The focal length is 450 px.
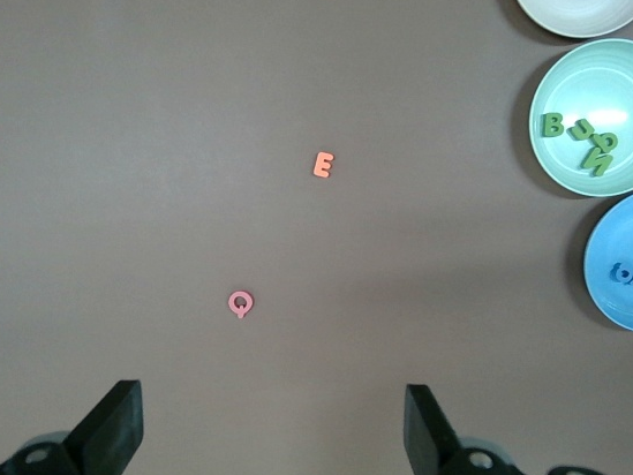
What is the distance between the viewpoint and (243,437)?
65.6cm

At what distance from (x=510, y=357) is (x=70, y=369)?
0.64 m

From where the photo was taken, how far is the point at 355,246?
62.1 cm

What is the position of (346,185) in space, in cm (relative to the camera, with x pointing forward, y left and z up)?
(61.0, -4.0, 7.1)

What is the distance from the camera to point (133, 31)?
580mm

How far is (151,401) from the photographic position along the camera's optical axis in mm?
647

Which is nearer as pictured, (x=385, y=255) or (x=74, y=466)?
(x=74, y=466)

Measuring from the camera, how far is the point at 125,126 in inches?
23.46

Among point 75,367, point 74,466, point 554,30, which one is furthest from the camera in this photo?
point 75,367

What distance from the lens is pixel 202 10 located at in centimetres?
57.9

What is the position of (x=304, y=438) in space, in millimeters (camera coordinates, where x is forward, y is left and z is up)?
(657, 17, -297)

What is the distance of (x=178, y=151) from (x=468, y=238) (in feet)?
1.36

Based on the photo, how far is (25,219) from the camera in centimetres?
60.9

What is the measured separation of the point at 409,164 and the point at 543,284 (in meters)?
0.25

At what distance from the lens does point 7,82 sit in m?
0.59

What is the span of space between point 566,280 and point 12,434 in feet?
2.75

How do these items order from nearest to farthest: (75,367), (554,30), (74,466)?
1. (74,466)
2. (554,30)
3. (75,367)

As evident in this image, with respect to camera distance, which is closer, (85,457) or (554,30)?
(85,457)

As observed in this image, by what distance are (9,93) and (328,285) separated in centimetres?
50.7

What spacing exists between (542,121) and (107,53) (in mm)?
585

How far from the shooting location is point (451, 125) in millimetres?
603

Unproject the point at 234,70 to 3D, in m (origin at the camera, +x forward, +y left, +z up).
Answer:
(0.589, 0.109, 0.222)

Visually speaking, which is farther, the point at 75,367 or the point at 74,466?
the point at 75,367
